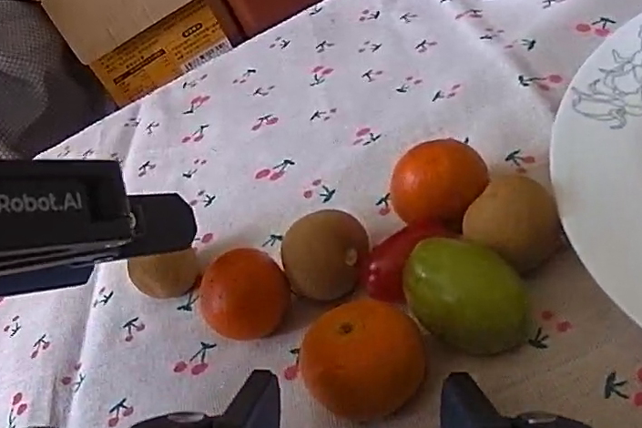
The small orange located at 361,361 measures 0.032 meters across.
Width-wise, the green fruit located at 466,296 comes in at 0.036 meters.
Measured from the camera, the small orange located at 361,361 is 0.166 meters away.
